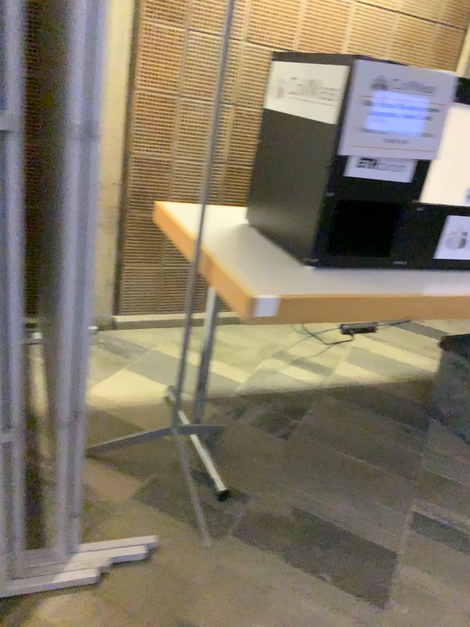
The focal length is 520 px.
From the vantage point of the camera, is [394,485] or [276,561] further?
[394,485]

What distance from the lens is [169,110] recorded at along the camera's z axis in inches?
87.1

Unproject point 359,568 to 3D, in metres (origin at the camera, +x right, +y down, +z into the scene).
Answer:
(0.35, 0.72, 1.43)

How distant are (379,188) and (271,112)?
374 mm

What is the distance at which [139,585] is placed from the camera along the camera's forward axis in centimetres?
128

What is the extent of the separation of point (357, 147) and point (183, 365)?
85 centimetres

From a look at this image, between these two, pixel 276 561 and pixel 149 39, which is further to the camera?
pixel 149 39

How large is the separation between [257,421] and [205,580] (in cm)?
74

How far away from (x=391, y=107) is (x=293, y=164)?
0.89ft

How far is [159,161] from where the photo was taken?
2295mm

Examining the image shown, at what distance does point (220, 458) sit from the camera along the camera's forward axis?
1770 mm

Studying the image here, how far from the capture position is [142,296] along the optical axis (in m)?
2.51

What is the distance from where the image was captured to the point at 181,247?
57.8 inches

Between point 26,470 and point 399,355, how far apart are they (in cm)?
190

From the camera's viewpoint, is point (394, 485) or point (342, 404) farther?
point (342, 404)

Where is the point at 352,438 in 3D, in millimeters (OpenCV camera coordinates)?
(452, 503, 1994)

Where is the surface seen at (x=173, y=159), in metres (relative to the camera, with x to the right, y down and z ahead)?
(-0.27, -0.65, 2.31)

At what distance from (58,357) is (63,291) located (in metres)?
0.15

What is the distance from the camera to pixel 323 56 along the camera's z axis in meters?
1.27

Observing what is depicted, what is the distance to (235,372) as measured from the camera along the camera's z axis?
2295mm

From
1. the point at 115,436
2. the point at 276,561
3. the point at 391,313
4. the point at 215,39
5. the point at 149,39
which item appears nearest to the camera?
the point at 391,313

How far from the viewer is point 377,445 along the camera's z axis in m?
1.97

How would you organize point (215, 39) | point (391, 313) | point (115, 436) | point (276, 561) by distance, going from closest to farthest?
point (391, 313) < point (276, 561) < point (115, 436) < point (215, 39)
